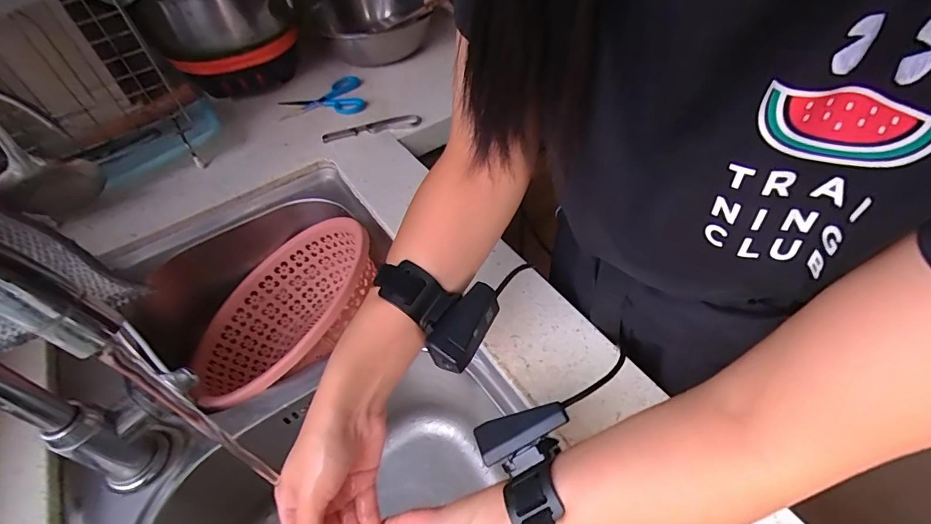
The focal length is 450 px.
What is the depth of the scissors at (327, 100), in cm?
81.6
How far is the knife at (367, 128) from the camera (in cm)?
74.3
